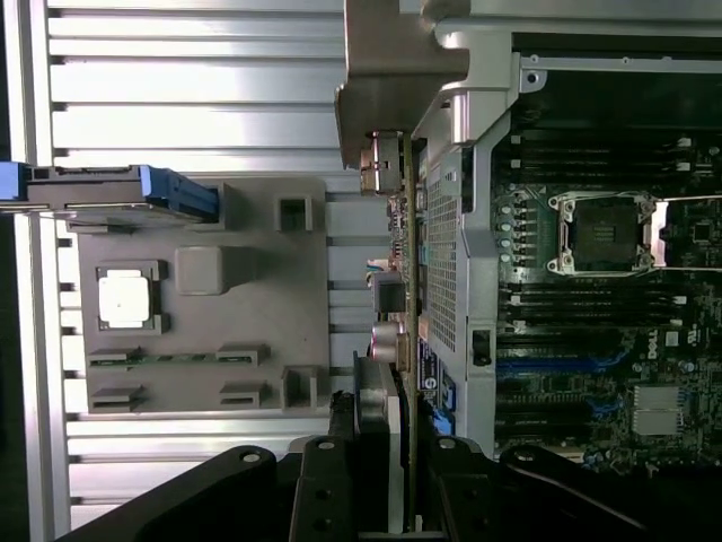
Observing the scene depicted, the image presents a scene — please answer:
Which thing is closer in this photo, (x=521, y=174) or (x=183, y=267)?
(x=183, y=267)

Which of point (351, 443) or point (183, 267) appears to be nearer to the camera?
point (351, 443)

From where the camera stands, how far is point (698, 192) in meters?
0.391

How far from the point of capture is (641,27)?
0.396 m

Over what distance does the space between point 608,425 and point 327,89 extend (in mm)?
395

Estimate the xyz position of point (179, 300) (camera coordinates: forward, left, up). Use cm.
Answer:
(39.4, 16.0, -2.2)

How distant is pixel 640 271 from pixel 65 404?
1.748 ft

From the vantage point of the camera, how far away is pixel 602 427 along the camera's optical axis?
1.315 feet

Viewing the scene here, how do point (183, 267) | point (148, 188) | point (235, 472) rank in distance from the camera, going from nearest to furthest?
point (235, 472)
point (148, 188)
point (183, 267)

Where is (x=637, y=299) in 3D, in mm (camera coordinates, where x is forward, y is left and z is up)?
(393, -248, -21)

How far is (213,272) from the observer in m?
0.255

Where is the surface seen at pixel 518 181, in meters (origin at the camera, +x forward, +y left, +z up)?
(0.383, -0.137, 0.082)

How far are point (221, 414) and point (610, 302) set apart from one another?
36.6 cm

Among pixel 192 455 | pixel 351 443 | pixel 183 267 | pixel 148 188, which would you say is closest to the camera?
pixel 351 443

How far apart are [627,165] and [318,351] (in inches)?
12.56

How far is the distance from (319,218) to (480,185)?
7.01 inches

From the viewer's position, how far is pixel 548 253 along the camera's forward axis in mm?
389

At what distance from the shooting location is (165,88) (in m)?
0.391

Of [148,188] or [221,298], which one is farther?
[221,298]

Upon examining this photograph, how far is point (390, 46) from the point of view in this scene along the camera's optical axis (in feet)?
0.313

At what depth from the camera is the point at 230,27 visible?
389 mm

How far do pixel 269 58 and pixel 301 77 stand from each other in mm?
33

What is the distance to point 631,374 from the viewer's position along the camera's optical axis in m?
0.399
